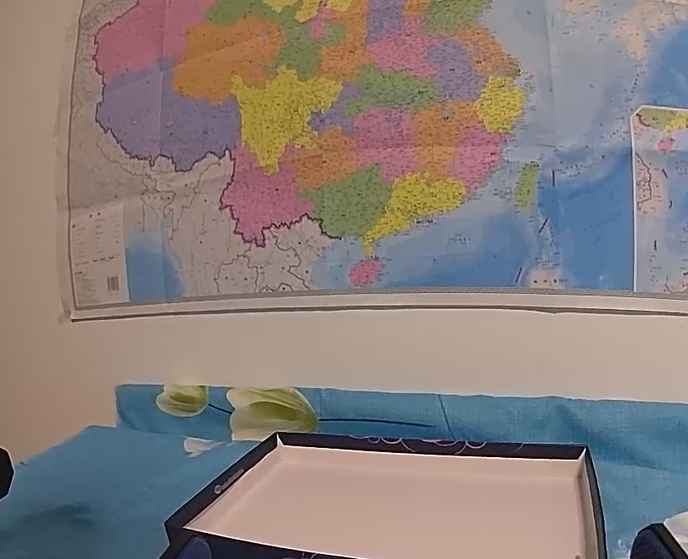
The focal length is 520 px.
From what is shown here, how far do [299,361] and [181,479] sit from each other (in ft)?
0.66

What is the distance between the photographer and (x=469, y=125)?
0.50 m

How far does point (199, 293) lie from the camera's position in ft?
2.12

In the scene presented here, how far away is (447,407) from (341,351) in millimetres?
136

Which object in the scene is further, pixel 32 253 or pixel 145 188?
pixel 32 253

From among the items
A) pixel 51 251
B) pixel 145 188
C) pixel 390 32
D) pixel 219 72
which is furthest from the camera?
pixel 51 251

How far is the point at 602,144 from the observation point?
0.45 meters

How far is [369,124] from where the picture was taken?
0.54 metres

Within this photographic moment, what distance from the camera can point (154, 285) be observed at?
67.5cm

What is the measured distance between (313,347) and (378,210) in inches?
6.73

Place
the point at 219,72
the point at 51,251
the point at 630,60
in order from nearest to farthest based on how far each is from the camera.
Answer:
the point at 630,60, the point at 219,72, the point at 51,251

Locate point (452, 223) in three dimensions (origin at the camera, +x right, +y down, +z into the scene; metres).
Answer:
(0.108, -0.059, 0.517)

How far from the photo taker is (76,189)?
730 mm

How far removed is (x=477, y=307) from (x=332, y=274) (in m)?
0.16

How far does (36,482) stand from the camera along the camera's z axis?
1.495 ft

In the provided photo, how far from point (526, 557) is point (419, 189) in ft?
1.20

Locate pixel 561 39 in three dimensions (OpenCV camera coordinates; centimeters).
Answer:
(20.7, -25.8, 45.7)

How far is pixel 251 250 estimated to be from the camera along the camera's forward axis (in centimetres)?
61.0

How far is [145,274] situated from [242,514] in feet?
1.32

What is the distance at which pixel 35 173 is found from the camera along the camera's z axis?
2.542 feet

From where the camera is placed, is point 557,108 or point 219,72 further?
point 219,72

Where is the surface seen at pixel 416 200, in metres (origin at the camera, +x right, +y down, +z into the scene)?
(0.073, -0.083, 0.529)

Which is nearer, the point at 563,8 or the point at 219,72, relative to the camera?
the point at 563,8
